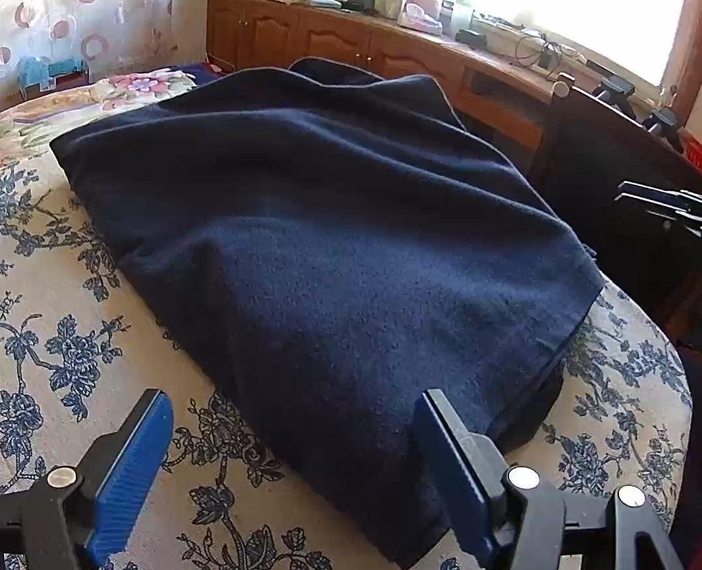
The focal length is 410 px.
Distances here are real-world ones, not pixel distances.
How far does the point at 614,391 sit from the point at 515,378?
11.9 centimetres

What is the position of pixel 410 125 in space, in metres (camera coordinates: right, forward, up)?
(0.042, 0.256, 0.106)

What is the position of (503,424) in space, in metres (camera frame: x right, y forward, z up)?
(0.062, 0.148, -0.055)

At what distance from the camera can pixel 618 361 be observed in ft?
0.766

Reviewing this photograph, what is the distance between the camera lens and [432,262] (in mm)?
191

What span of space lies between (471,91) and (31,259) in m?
1.338

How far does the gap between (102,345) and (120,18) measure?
7.039 feet

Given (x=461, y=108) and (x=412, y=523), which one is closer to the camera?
(x=412, y=523)

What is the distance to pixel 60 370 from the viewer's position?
14.7 cm

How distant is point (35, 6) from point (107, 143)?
1965mm

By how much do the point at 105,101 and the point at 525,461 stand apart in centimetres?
133.8

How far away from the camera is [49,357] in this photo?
0.149m

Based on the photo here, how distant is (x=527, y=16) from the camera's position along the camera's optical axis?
1348 mm

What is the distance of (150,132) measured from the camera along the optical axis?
21.8cm

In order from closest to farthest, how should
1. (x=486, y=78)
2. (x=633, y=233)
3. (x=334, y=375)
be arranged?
1. (x=334, y=375)
2. (x=633, y=233)
3. (x=486, y=78)

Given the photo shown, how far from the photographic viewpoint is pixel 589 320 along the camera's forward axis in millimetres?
255

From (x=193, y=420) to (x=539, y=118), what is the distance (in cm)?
129.3

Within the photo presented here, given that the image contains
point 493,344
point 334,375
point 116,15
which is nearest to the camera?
point 334,375

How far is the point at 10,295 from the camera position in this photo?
16.4 centimetres

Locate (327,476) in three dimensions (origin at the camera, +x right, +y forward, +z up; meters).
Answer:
(-0.006, 0.127, -0.064)

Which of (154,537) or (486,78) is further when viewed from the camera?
(486,78)

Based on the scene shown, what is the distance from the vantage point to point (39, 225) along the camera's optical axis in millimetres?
205

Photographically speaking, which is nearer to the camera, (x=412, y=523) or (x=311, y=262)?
(x=412, y=523)
